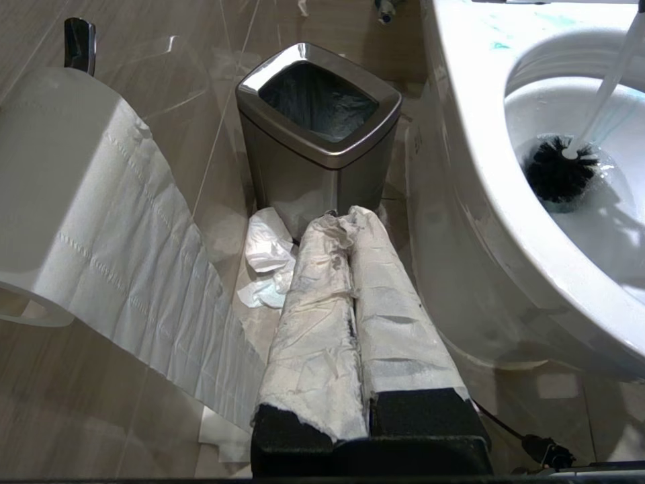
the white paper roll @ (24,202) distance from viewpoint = 17.7 cm
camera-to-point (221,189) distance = 69.8 cm
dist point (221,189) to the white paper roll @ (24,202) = 52.7 cm
